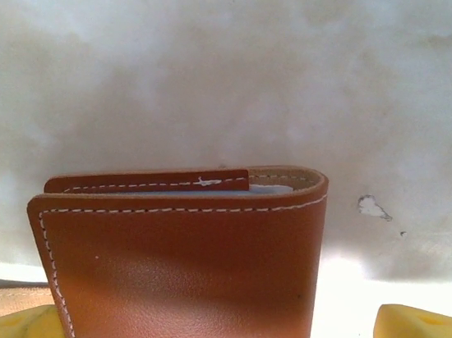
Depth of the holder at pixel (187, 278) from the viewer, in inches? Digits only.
3.0

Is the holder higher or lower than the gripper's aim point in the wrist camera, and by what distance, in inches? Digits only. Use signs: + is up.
+0.9

